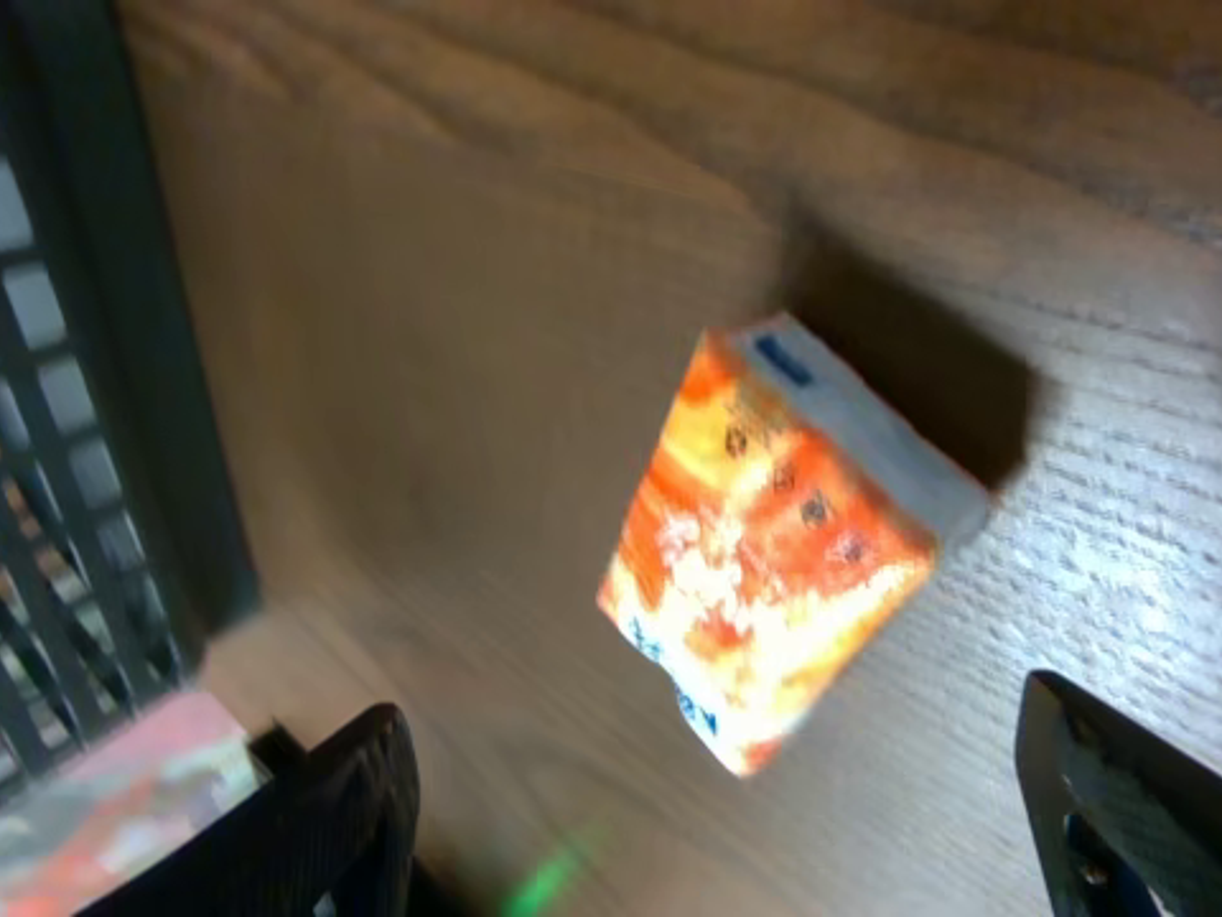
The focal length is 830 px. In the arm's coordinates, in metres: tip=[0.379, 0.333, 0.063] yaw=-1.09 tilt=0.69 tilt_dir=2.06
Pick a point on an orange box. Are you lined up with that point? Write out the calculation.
Orange box: at (798, 513)
Spot straight below the gripper: (855, 611)
Error right in the image ≈ -0.011 m
Error up in the image ≈ 0.012 m
Image right, in the arm's axes = (cos(yaw), sin(yaw)) = (cos(-1.09), sin(-1.09)) = (0.462, -0.887)
Image up, in the arm's axes = (-sin(yaw), cos(yaw)) = (0.887, 0.462)
Move = error right × image right + error up × image up = -0.011 × (0.462, -0.887) + 0.012 × (0.887, 0.462) = (0.006, 0.015) m
Goal = tip + move = (0.379, 0.333) + (0.006, 0.015) = (0.385, 0.348) m
Length of the move = √(0.006² + 0.015²) = 0.016 m
Lined up (within 0.02 m)? 0.016 < 0.02, so yes
